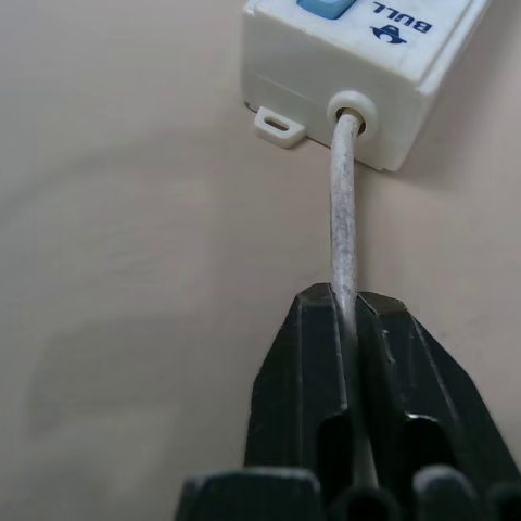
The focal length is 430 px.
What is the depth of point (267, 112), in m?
0.135
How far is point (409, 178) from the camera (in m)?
0.136
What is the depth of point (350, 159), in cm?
10.5
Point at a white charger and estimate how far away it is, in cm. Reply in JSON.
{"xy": [319, 56], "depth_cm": 11.4}
